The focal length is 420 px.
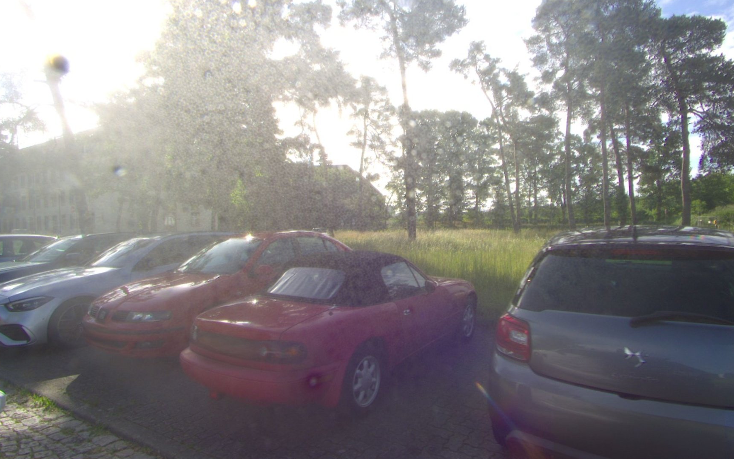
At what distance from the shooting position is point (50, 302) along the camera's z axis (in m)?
5.45

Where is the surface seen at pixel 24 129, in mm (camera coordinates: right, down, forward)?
(-18785, -5294, 23351)

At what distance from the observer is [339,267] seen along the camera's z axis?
3.96 meters

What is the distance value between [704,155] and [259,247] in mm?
44910

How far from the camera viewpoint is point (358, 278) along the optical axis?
378 cm

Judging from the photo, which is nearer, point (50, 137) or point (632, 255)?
point (632, 255)

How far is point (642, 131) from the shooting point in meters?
41.2

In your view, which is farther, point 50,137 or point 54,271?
point 50,137

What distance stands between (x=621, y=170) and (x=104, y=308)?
49.3 m

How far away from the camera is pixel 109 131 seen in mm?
33625

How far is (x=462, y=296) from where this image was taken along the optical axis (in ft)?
16.1

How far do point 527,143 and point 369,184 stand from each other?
21297mm

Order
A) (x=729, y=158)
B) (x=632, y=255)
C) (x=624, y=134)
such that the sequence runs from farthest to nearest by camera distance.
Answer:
(x=624, y=134), (x=729, y=158), (x=632, y=255)

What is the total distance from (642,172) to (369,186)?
3225 centimetres

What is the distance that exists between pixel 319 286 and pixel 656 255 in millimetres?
2705

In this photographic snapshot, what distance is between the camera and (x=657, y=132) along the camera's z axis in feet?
132

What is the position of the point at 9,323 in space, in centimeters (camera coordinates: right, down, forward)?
(-447, 113, 531)

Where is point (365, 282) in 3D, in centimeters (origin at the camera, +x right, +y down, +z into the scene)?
(-1, 46, 376)

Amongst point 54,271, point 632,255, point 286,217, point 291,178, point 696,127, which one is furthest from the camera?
point 696,127

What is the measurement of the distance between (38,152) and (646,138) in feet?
163

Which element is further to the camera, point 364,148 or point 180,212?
point 180,212

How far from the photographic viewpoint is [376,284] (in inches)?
149

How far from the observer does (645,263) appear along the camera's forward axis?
2.33m
